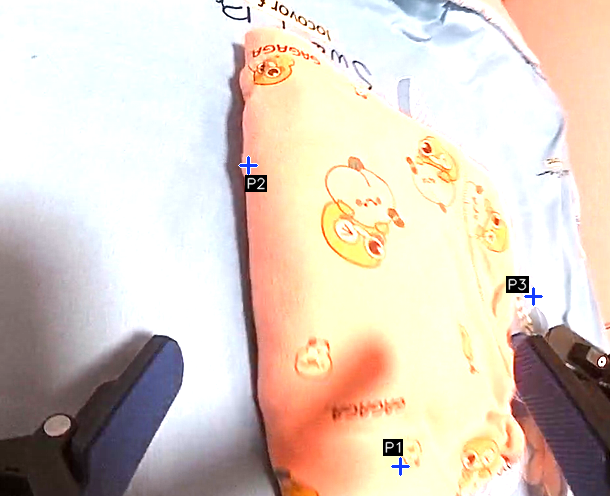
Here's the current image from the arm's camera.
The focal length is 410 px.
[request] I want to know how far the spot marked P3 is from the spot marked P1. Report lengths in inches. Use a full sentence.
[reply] Measured in 3D, the distance from the spot marked P3 to the spot marked P1 is 11.9 inches.
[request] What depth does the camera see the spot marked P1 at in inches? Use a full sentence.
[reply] In this image, the depth of the spot marked P1 is roughly 5.3 inches.
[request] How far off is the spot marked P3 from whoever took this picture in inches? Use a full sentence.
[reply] The camera sees the spot marked P3 at a depth of 14.2 inches.
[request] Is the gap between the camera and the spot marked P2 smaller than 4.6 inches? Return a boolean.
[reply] False
